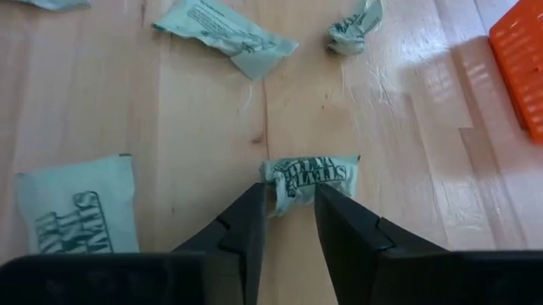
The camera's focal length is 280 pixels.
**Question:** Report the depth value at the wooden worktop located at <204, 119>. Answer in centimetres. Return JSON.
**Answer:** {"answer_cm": 11.4}

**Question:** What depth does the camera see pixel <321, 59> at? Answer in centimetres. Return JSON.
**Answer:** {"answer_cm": 14.4}

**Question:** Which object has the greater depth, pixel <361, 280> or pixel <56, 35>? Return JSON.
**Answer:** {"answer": "pixel <56, 35>"}

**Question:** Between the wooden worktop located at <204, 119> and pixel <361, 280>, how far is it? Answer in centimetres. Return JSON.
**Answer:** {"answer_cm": 8.2}

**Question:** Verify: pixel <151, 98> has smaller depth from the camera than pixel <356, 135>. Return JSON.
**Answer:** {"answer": true}

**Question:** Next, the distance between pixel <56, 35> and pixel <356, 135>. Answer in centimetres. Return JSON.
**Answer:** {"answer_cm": 13.4}

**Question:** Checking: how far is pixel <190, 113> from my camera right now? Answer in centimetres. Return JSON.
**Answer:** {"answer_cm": 11.3}

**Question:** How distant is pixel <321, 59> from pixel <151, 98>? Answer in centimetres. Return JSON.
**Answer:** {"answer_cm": 8.6}

